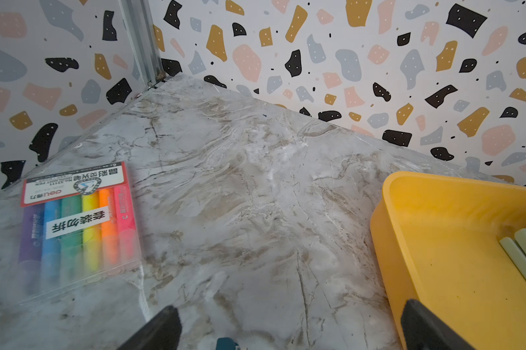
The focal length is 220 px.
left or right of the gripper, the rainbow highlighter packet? Relative to my fingers, the rainbow highlighter packet is on my left.
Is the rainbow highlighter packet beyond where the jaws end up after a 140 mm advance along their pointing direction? no
